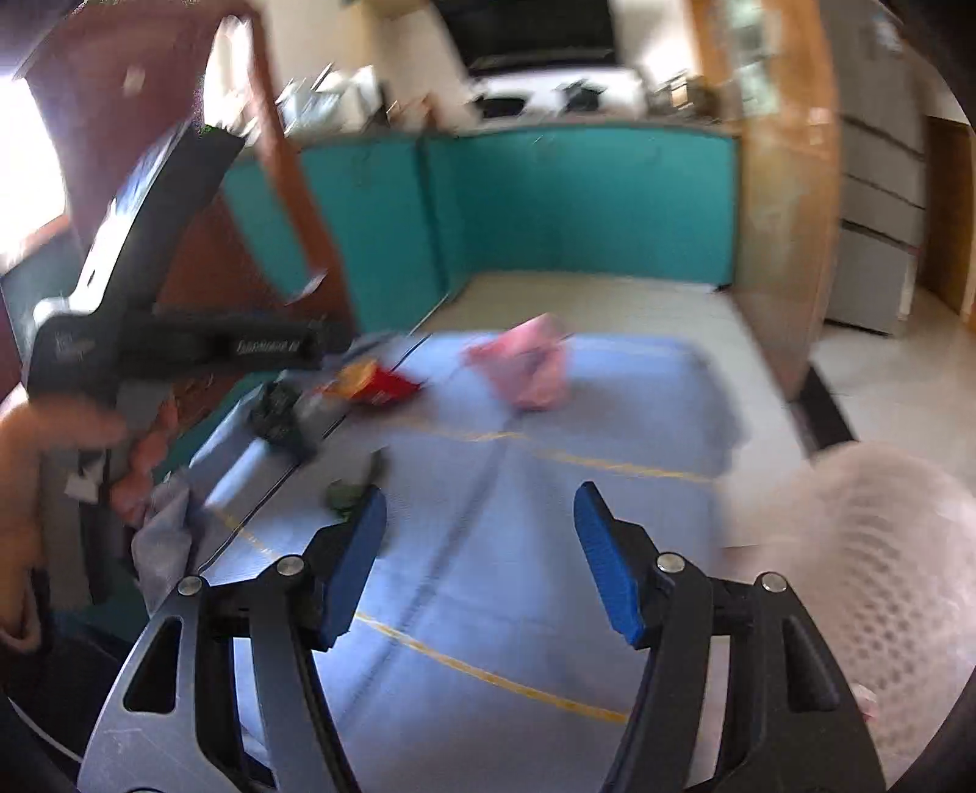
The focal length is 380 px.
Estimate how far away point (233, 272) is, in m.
0.293
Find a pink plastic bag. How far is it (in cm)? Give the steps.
Location: (523, 365)
Edges: (508, 331), (543, 409)
Size in pixels = √((543 - 508)² + (409 - 331)²) = 85 px
Real size ≈ 6.6 cm
Depth = focal length × real size / size in pixels = 380 × 6.6 / 85 = 29.5 cm
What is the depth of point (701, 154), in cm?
113.2
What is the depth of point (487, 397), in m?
0.327
